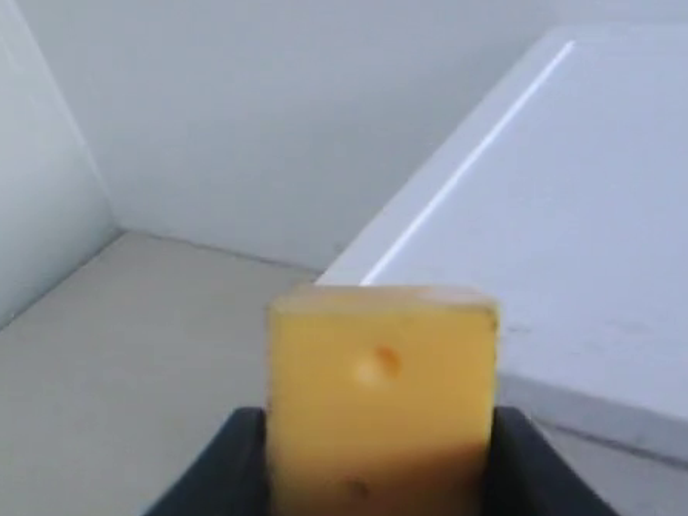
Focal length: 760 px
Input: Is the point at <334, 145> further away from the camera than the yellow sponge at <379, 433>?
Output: yes
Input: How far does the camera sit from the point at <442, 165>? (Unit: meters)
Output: The point at <442, 165> appears at a camera distance of 0.335 meters.
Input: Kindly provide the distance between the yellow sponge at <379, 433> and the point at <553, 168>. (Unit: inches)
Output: The vector from the yellow sponge at <379, 433> to the point at <553, 168> has a length of 9.4 inches.
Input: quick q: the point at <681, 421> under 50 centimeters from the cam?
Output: yes
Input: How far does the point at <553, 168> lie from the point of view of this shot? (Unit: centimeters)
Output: From where the picture was taken, the point at <553, 168> is about 31.4 centimeters away.
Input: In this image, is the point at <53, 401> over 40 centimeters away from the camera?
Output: yes
